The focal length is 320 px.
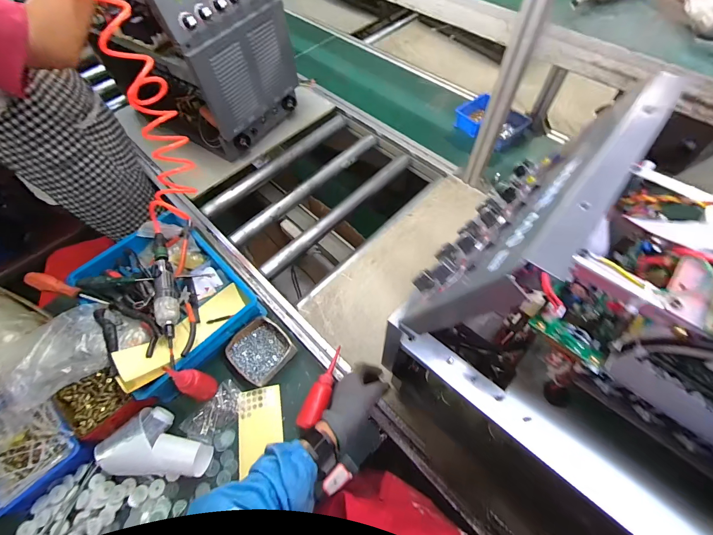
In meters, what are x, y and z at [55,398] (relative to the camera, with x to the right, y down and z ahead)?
(-0.559, 0.243, 0.589)

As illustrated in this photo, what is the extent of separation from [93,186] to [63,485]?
0.68m

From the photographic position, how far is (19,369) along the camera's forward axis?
1.800 feet

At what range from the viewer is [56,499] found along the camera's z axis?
1.821 feet

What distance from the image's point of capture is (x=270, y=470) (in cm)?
40.2

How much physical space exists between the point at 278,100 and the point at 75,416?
0.94 meters

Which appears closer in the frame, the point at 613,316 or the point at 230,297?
the point at 613,316

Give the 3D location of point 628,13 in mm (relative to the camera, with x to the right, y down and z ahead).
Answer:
(502, -468, 586)

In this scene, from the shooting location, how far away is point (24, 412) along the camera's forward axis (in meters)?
0.56

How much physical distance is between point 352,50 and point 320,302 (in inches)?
42.49

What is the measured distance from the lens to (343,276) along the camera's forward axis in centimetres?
79.8

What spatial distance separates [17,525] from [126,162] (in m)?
0.82

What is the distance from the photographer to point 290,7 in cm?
153.1

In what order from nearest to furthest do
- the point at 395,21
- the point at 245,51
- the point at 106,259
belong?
the point at 106,259, the point at 245,51, the point at 395,21

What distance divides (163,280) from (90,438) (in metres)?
0.30

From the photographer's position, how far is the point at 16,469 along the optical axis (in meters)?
0.55

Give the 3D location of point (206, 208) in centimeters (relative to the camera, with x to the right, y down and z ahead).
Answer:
(-44.5, -17.4, 93.9)

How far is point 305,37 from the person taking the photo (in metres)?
1.32

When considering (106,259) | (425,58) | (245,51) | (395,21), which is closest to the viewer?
(106,259)

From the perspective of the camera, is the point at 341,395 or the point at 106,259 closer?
the point at 341,395

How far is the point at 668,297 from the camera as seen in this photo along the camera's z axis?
0.23m

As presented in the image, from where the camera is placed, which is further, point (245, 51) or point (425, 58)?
point (425, 58)

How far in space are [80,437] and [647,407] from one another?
84.2 cm
